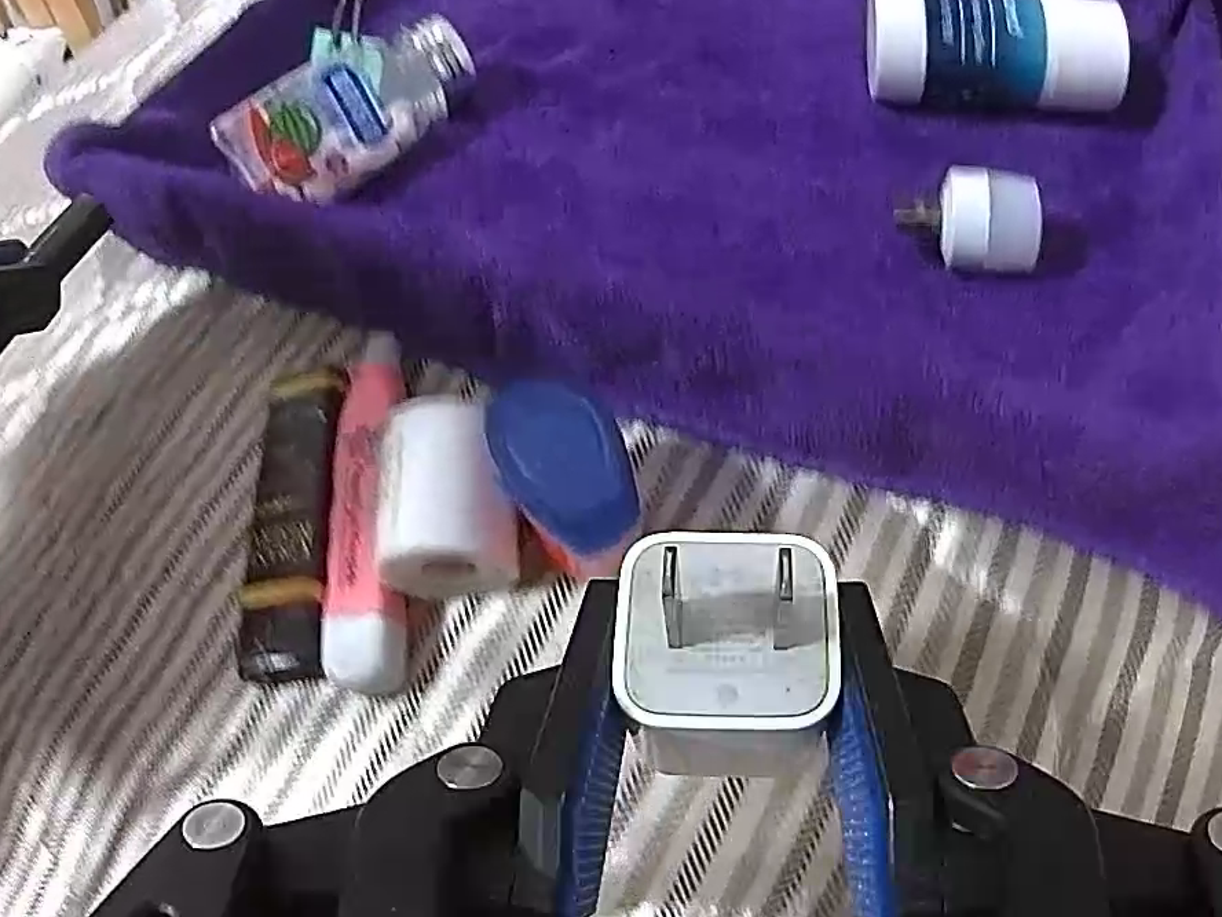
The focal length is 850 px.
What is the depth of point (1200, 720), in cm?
13.7
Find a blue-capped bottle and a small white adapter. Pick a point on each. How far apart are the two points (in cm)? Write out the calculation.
Blue-capped bottle: at (567, 474), depth ~ 14.3 cm
Small white adapter: at (987, 219), depth ~ 18.5 cm
Offset in the image plane ~ 10.2 cm
Depth offset = 18.5 - 14.3 = 4.2 cm
Total distance = sqrt(offset in the image plane**2 + depth offset**2) = sqrt(10.2**2 + 4.2**2) = 11.0 cm
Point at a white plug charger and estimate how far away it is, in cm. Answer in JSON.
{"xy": [728, 646], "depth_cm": 9.7}
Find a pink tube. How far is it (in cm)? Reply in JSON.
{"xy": [361, 543], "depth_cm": 16.1}
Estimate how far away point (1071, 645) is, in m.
0.150
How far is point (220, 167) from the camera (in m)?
0.243
